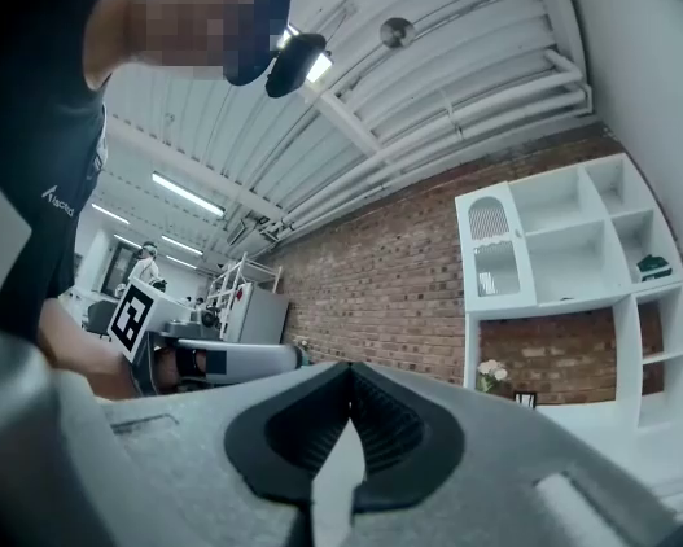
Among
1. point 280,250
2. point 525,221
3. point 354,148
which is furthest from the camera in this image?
point 280,250

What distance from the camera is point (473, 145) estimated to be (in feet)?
3.981

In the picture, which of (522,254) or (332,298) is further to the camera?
(332,298)

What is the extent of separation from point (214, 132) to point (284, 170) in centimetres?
108.5

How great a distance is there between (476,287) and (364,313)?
102.8 cm

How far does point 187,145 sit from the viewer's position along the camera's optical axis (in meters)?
2.154

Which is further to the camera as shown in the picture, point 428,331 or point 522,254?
point 428,331

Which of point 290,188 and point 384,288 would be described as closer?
point 384,288

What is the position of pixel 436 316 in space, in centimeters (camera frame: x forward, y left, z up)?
(122.0, -63.2, -29.8)

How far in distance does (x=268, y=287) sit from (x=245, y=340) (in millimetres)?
1291

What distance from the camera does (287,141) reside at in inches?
79.77

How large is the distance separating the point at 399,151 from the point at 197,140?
2.731m

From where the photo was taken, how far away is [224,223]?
406.3 centimetres

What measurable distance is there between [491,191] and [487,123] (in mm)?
711

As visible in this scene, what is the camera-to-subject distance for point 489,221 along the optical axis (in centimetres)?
83.5

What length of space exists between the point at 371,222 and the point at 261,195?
2.115m

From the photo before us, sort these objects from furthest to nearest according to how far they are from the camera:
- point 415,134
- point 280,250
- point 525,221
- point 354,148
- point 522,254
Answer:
point 280,250 > point 354,148 > point 415,134 > point 525,221 > point 522,254

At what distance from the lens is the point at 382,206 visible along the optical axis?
6.666ft

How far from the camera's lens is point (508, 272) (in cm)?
70.3

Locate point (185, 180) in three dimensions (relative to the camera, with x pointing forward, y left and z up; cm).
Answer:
(276.5, 278.3, 159.9)

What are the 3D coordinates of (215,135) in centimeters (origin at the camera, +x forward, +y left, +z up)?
(199.7, 168.3, 178.6)

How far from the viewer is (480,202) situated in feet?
2.945

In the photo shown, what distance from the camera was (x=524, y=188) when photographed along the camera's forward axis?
77.7 centimetres
